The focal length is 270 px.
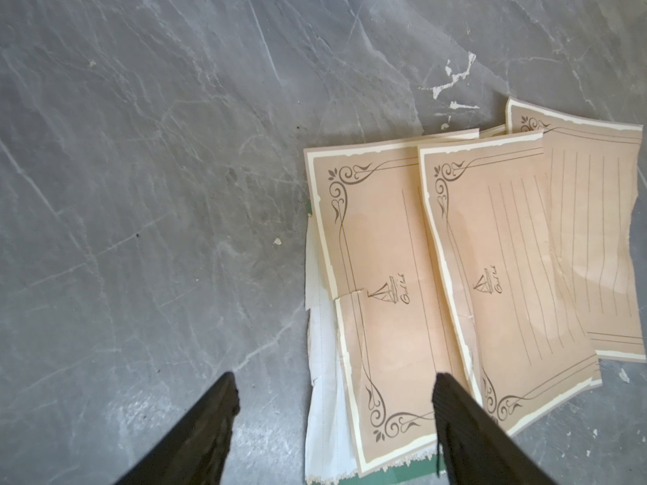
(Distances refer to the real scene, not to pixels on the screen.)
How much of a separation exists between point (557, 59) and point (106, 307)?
405 mm

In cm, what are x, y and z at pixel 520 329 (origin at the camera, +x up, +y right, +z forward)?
(-5.8, 14.2, 19.2)

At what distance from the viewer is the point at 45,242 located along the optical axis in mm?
142

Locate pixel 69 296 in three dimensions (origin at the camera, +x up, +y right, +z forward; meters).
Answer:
(-0.026, -0.130, 0.144)

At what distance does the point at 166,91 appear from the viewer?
16.0 cm

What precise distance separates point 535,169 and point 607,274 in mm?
103

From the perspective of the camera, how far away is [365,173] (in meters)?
0.177

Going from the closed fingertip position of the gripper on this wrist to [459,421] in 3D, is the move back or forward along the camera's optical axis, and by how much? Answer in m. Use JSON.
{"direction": "back", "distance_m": 0.022}

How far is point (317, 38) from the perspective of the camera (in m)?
0.186

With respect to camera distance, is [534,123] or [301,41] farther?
[534,123]

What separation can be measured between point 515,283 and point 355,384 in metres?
0.134

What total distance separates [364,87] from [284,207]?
4.03 inches

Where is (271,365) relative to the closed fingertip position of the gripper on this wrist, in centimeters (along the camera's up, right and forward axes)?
(-2.1, -3.4, 7.0)

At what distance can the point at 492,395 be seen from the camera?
0.175 metres

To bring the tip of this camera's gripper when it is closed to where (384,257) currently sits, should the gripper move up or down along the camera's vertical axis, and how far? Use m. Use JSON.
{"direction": "up", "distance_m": 0.039}

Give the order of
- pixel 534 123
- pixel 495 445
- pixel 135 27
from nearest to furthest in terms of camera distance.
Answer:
pixel 495 445, pixel 135 27, pixel 534 123

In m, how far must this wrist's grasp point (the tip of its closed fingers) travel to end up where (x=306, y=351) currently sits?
0.078

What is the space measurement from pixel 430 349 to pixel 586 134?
0.222 m

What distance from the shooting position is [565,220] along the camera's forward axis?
21.8 centimetres

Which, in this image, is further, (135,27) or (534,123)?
(534,123)

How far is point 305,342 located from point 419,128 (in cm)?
16.8

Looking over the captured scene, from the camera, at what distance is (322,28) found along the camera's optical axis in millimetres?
187

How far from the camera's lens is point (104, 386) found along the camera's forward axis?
14.5cm

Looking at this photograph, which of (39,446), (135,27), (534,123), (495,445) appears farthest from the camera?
(534,123)

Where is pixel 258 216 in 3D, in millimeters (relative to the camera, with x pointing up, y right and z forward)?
(15, -40, 170)

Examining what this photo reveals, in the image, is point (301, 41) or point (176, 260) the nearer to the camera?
point (176, 260)

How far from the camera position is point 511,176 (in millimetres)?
197
